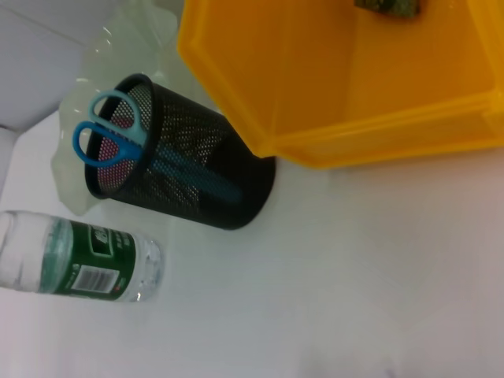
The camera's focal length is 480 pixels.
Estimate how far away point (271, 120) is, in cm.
25.6
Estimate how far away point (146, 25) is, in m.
0.470
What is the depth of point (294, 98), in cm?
27.0
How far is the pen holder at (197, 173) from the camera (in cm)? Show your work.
Real size ~ 7.4 cm
Opposite edges: (165, 212), (205, 107)
Size in pixels = sqrt((205 - 165)**2 + (212 - 107)**2) = 112 px
Depth = focal length * real size / size in pixels = 480 * 7.4 / 112 = 31.7 cm
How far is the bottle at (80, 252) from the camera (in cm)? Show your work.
Real size ~ 5.5 cm
Opposite edges: (76, 296), (83, 224)
Size in pixels = sqrt((83 - 76)**2 + (296 - 224)**2) = 72 px
Depth = focal length * real size / size in pixels = 480 * 5.5 / 72 = 36.7 cm
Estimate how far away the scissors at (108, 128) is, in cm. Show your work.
Real size ~ 4.2 cm
Opposite edges: (73, 136), (139, 122)
Size in pixels = sqrt((139 - 73)**2 + (136 - 122)**2) = 67 px
Depth = focal length * real size / size in pixels = 480 * 4.2 / 67 = 30.1 cm
